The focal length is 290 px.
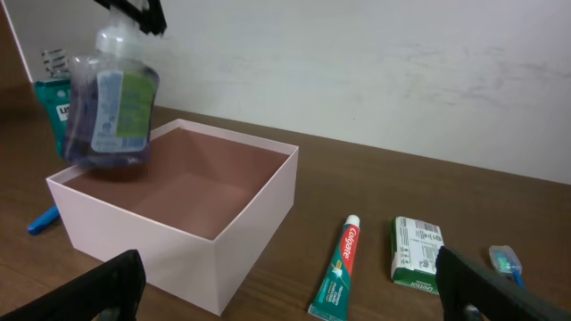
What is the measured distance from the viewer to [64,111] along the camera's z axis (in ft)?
1.49

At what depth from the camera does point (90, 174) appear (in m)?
0.31

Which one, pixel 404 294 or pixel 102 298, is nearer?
pixel 102 298

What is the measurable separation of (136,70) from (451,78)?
0.50 m

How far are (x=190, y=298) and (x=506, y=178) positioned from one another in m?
0.57

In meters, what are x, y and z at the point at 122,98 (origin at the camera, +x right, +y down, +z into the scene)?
(-0.154, -0.059, 0.276)

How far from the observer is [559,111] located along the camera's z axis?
47.9 centimetres

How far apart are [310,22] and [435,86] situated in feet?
0.86

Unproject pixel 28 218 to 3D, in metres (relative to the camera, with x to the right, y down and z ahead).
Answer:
(-0.317, 0.074, 0.357)

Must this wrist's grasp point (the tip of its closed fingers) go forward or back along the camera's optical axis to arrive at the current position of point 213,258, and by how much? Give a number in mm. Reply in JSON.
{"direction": "forward", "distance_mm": 127}

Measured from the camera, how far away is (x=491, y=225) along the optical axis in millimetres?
401

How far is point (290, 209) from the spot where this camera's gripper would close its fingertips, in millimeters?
315

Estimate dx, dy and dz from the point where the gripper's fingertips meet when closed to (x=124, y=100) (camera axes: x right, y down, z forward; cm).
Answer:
(-15.3, -9.2, 18.4)

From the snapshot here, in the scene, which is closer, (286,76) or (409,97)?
(409,97)

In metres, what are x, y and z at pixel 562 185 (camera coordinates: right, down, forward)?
(0.502, 0.047, 0.515)

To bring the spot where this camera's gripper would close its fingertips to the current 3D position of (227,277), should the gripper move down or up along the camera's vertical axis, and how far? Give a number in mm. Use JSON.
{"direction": "down", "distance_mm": 70}

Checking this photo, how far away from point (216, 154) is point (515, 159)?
0.54 metres

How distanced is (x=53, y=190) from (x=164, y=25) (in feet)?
0.63

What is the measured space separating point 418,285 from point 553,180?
1.429ft

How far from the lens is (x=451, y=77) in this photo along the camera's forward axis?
0.51 m

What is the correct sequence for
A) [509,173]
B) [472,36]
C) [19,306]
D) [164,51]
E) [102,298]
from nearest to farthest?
1. [102,298]
2. [19,306]
3. [472,36]
4. [509,173]
5. [164,51]

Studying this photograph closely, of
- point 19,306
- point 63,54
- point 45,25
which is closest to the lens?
point 19,306

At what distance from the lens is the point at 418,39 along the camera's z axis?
50.3cm

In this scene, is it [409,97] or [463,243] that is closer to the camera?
[463,243]

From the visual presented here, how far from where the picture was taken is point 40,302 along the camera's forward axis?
2.45 inches

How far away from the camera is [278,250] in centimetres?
33.7

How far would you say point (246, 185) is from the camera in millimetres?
436
